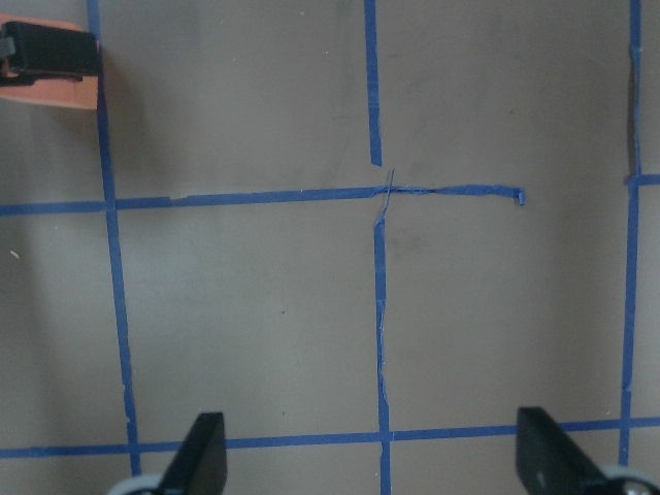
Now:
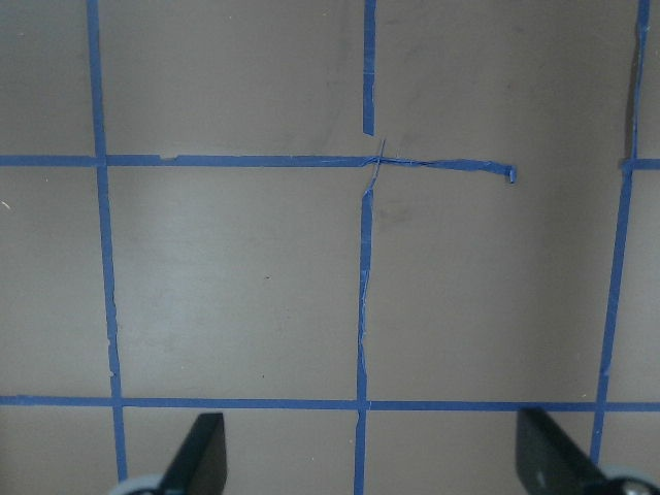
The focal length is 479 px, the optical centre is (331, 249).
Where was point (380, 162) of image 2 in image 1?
[389, 192]
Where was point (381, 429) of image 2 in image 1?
[405, 461]
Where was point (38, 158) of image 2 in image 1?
[47, 205]
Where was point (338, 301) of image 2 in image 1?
[355, 332]
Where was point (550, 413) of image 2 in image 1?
[574, 433]
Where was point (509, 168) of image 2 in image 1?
[518, 191]
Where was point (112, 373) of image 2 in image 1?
[129, 419]
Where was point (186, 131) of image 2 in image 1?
[195, 171]
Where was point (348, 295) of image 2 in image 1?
[364, 326]
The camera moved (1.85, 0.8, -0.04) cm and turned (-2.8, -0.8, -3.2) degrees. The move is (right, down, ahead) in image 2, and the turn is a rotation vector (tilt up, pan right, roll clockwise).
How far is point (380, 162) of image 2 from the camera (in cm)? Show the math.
Same point in image 1: (389, 192)
Lens distortion: small
Without the rotation = (389, 192) rotated by (2.8, 0.8, 3.2) degrees = (400, 172)
Parallax in x = 400 - 380 = 20 px
Pixels from centre = 400 - 331 = 69 px
Depth = (focal length × move right - pixels from centre × move ahead) / parallax = (479 × 1.85 - 69 × (-0.04)) / 20 = (886.15 - (-2.76)) / 20 = 888.91 / 20 = 44.4 cm
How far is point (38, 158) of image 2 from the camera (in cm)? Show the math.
Same point in image 1: (47, 205)
Lens distortion: small
Without the rotation = (47, 205) rotated by (2.8, 0.8, 3.2) degrees = (58, 166)
Parallax in x = 58 - 38 = 20 px
Pixels from centre = 58 - 331 = -273 px
Depth = (focal length × move right - pixels from centre × move ahead) / parallax = (479 × 1.85 - (-273) × (-0.04)) / 20 = (886.15 - 10.92) / 20 = 875.23 / 20 = 43.8 cm
